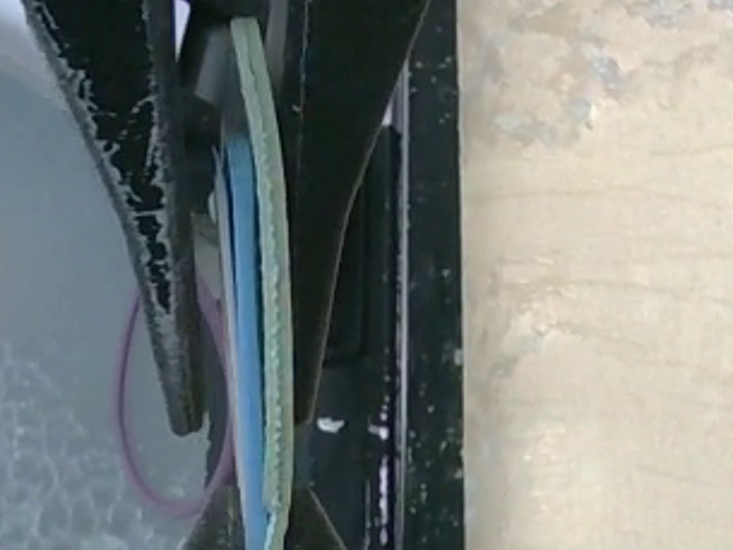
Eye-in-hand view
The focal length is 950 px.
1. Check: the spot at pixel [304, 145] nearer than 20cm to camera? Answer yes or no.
Yes
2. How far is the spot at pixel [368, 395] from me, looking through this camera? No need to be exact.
47cm
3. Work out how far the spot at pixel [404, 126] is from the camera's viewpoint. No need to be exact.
53cm
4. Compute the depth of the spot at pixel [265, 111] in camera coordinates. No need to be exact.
12cm
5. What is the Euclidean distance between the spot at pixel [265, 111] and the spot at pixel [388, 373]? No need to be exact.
36cm
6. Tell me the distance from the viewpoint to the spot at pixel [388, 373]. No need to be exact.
47cm
